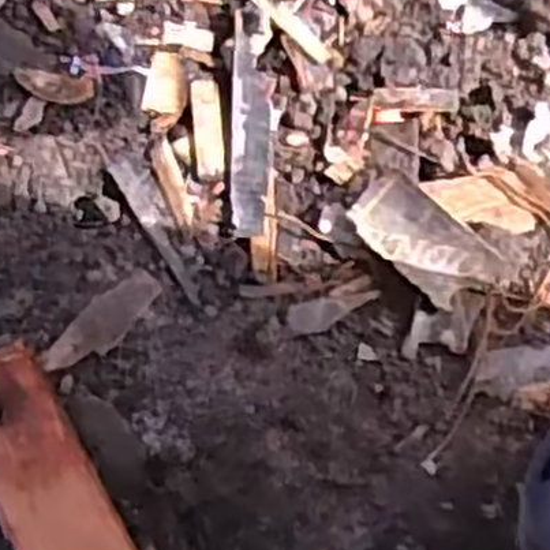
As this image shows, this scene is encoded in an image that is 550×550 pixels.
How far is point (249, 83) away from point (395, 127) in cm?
8.6

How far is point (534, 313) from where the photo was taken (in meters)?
0.546

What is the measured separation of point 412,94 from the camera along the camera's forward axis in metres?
0.568

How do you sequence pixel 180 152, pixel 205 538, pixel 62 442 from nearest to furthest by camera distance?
pixel 62 442 < pixel 205 538 < pixel 180 152

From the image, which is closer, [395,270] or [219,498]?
[219,498]

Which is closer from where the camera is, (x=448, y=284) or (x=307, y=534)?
(x=307, y=534)

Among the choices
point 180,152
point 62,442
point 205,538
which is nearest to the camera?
point 62,442

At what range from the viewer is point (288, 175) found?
541 millimetres

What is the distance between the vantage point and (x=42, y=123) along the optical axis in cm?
50.8

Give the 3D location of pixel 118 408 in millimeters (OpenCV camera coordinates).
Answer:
(-75, 63, 471)

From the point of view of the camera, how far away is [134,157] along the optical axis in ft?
1.700

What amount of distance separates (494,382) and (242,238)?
15.0cm

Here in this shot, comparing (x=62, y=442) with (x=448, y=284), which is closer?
(x=62, y=442)

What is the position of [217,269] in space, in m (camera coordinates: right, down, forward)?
(-0.030, -0.003, 0.517)

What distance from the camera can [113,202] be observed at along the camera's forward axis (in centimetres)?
50.9

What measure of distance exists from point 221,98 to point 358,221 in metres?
0.102

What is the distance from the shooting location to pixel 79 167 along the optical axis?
50.9cm

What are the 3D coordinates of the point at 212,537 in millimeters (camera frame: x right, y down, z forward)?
(-29, 120, 462)

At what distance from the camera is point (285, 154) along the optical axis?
54.3cm

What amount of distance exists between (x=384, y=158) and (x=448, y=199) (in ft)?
0.135

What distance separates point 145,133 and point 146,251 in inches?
2.64

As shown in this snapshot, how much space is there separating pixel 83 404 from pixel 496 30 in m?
0.322

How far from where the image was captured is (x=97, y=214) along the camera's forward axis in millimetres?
510
